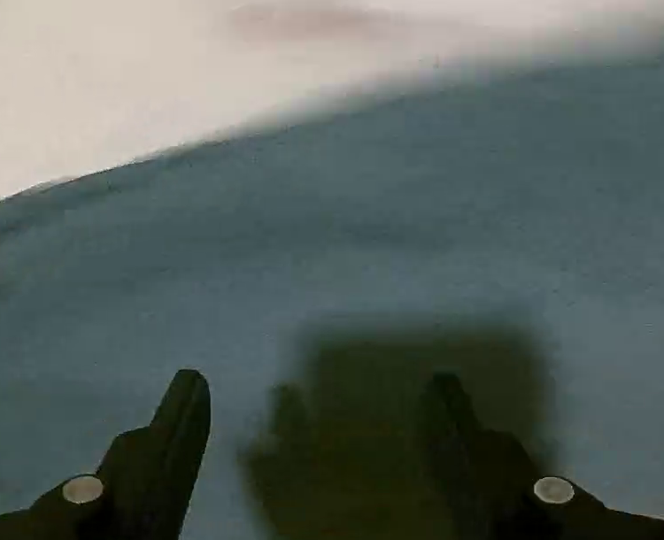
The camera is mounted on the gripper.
camera-to-surface at (x=415, y=284) distance - 17.9 cm
camera-to-surface at (x=472, y=448) distance - 9.1 cm
camera-to-surface at (x=349, y=373) distance - 19.0 cm
camera-to-surface at (x=511, y=405) distance - 17.4 cm
